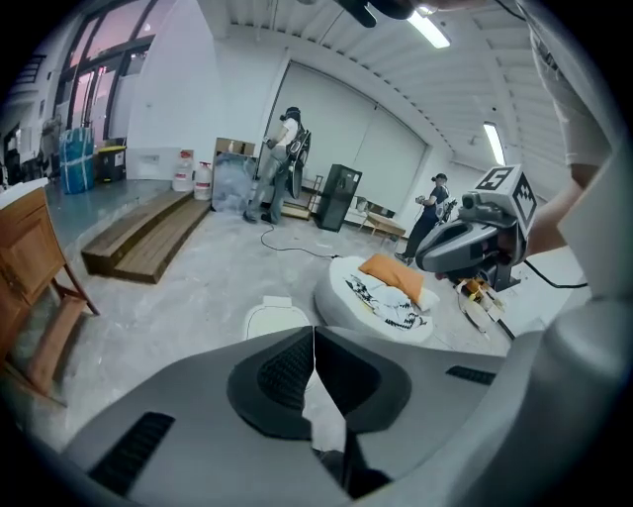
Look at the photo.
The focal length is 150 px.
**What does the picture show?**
A fisheye view from a gripper shows a white workshop-like room with people, wooden steps, a wooden cabinet and a round white cushion bed on the floor.

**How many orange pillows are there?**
Just one.

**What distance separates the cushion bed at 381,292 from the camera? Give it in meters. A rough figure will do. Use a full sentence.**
Relative to the camera, the cushion bed at 381,292 sits at a depth of 1.0 m.

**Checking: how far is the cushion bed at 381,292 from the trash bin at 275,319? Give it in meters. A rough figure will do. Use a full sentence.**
The direct distance between the cushion bed at 381,292 and the trash bin at 275,319 works out to 0.8 m.

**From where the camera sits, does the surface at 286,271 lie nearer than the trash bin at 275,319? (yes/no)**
no

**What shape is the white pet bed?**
It is rounded.

